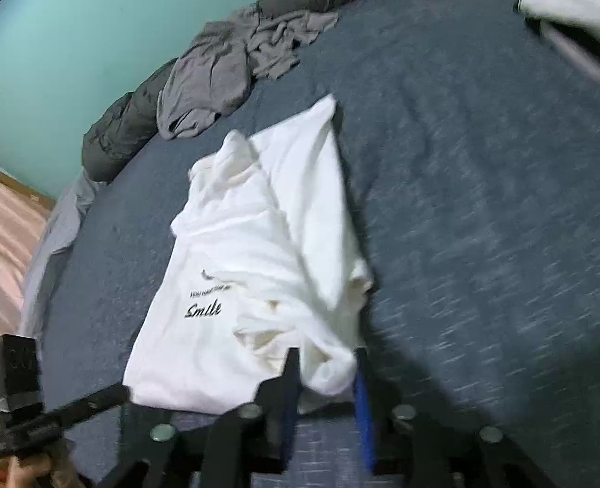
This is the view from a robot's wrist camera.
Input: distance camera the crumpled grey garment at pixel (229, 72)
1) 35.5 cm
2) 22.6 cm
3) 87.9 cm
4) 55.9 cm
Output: 4) 55.9 cm
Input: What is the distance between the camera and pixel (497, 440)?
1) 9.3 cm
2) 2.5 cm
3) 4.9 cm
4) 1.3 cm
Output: 3) 4.9 cm
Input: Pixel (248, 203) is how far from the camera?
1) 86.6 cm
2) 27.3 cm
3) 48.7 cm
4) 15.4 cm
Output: 2) 27.3 cm
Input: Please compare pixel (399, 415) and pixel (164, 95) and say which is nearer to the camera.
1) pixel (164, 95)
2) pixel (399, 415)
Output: 2) pixel (399, 415)
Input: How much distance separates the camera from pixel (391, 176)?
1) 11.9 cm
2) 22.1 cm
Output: 2) 22.1 cm
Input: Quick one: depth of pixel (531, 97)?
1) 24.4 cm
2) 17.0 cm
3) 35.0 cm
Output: 2) 17.0 cm
